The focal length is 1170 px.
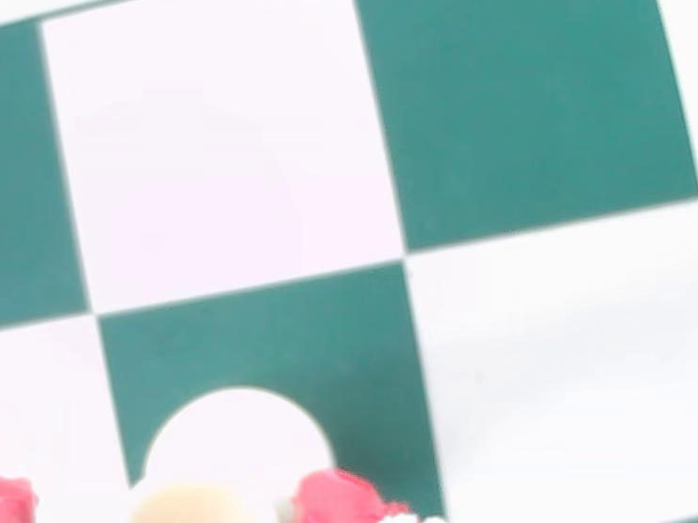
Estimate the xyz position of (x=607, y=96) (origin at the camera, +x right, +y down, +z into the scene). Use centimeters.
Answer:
(3.1, -1.9, 13.3)

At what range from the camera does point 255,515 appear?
0.350 ft

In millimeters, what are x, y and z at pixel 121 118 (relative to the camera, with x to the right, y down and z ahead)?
(-27, -17, 136)

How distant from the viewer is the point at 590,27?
13.3 cm

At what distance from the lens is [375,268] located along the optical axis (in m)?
0.135

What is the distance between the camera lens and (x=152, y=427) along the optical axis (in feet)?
0.448

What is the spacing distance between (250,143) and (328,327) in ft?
0.076

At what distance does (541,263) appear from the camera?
5.27 inches

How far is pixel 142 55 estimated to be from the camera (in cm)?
13.6

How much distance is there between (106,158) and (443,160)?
1.57 inches

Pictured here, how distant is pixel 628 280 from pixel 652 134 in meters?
0.018

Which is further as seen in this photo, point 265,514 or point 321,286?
point 321,286

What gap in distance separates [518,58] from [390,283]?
3.0 centimetres

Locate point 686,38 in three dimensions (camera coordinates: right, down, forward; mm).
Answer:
(42, -27, 133)

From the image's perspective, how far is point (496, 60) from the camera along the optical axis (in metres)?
0.134

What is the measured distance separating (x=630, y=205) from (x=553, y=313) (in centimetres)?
1.6

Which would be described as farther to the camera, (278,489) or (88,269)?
(88,269)

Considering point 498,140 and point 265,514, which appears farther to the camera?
point 498,140

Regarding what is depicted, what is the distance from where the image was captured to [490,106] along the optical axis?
0.134 meters

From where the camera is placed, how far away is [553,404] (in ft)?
0.440

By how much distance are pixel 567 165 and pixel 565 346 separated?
0.069 ft
